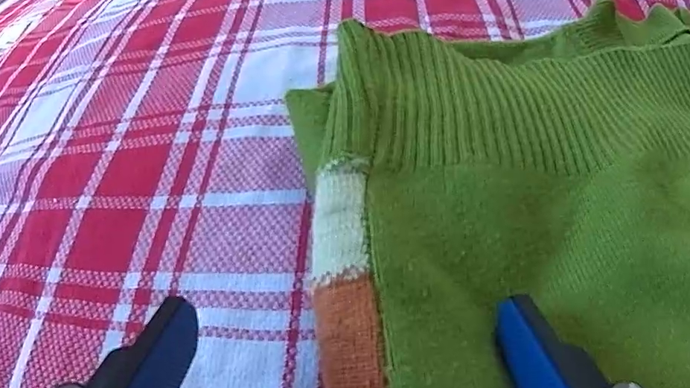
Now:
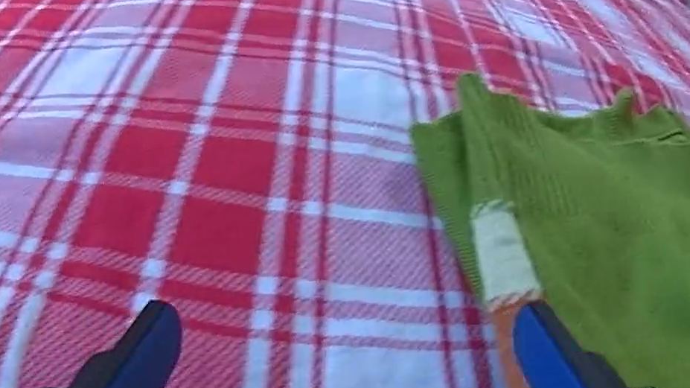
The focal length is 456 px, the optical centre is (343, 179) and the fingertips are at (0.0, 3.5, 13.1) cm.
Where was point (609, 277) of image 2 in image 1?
[518, 238]
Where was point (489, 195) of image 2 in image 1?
[331, 157]
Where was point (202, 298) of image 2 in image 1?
[82, 296]
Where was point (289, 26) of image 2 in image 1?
[216, 24]
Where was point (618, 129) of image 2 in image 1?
[594, 40]
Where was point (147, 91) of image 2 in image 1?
[81, 121]
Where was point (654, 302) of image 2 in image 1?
[598, 264]
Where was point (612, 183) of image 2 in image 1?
[563, 108]
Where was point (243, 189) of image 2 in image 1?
[134, 193]
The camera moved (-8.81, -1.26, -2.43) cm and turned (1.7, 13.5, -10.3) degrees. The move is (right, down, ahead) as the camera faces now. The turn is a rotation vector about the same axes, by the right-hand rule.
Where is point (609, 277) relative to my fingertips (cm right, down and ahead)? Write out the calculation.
Match in image 1: (518, 238)
Lens distortion: too large to triangulate
Depth ≈ 15.3 cm
Right of the camera ≈ 10.4 cm
Down from the camera ≈ 3.8 cm
From the fingertips = (right, down, depth) - fingertips = (10.4, 3.8, 15.3) - (0.0, 3.5, 13.1) = (10.4, 0.3, 2.2) cm
Would closing now pinch that exact spot? no
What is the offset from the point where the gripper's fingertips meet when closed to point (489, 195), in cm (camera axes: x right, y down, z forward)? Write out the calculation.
Match in image 1: (331, 157)
Lens distortion: small
Corrected for the turn = (331, 157) rotated by (-1.7, -13.5, 10.3) degrees = (225, 158)
Disparity in x = 225 - 489 = -264 px
Pixels from centre = 225 - 343 = -118 px
Depth = (focal length · move right - pixels from centre · move ahead) / disparity = (456 · (-8.81) - (-118) · (-2.43)) / (-264) = (-4017.36 - 286.74) / (-264) = -4304.1 / (-264) = 16.3 cm
Right of the camera ≈ 5.4 cm
Down from the camera ≈ 0.6 cm
From the fingertips = (right, down, depth) - fingertips = (5.4, 0.6, 16.3) - (0.0, 3.5, 13.1) = (5.4, -2.9, 3.2) cm
Would closing now pinch that exact spot? no
